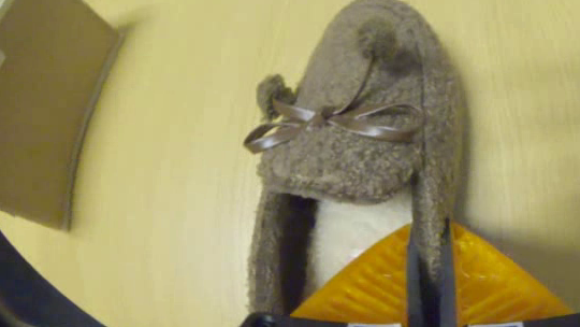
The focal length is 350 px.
the surface at (155, 144) z distance from camera:
302 mm.
the surface at (197, 74) depth (from camera):
304 mm.
direct distance the surface at (573, 145)–the surface at (499, 108):
52 mm.
